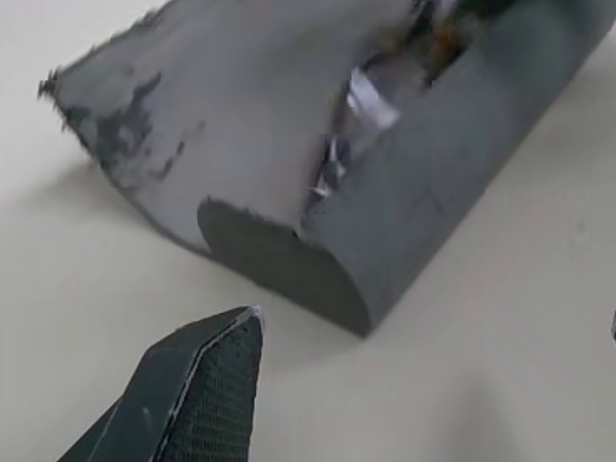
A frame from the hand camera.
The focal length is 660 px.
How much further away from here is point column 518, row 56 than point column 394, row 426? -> 0.046 m behind.
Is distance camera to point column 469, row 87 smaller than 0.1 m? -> No
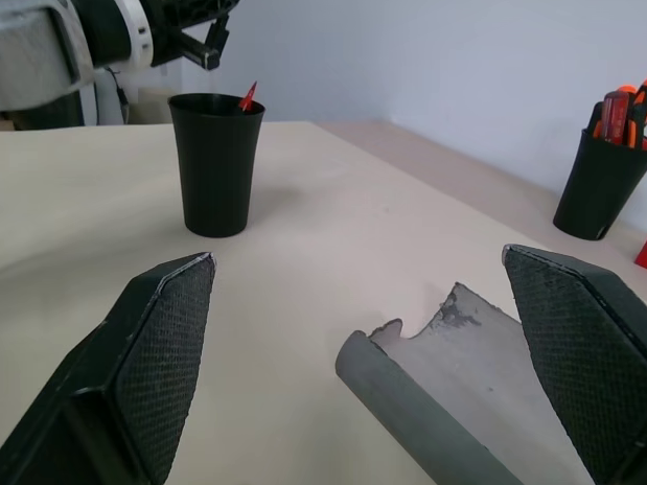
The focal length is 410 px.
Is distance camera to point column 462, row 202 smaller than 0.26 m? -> No
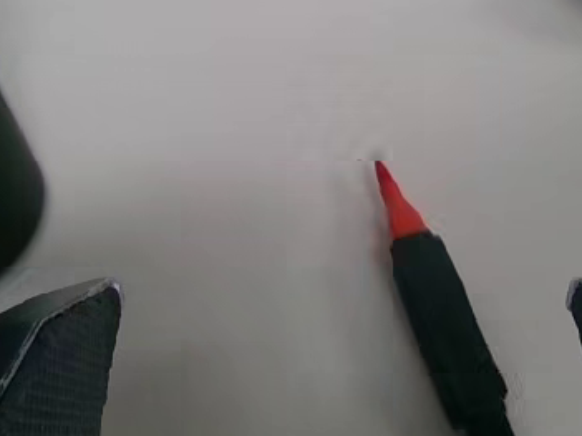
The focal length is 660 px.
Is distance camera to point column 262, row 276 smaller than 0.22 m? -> Yes
